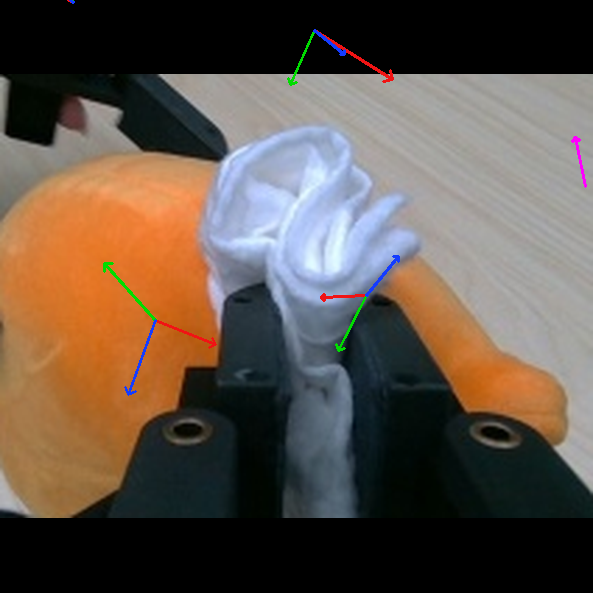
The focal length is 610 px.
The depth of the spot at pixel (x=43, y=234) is 12.1 cm.
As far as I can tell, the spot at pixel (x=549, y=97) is 35.5 cm from the camera.
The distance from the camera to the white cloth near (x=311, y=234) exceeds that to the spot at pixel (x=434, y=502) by 2.3 cm.
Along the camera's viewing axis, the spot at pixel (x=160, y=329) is 10.5 cm out.
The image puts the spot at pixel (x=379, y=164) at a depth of 31.2 cm.
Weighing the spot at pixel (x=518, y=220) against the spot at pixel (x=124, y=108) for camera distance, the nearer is the spot at pixel (x=124, y=108).
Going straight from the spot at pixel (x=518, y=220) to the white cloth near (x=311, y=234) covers 21.9 cm.
